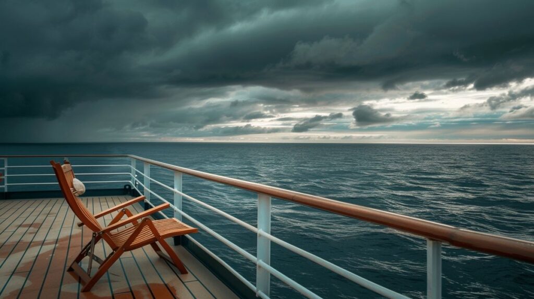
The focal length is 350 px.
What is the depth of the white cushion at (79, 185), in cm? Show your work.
Opposite edges: (76, 178), (76, 195)
Physical size ≈ 16.0 cm
Size in pixels = 195 − 178 = 17 px
Distance from the camera = focal length × physical size ÷ size in pixels = 350 × 16.0 ÷ 17 = 329.4 cm
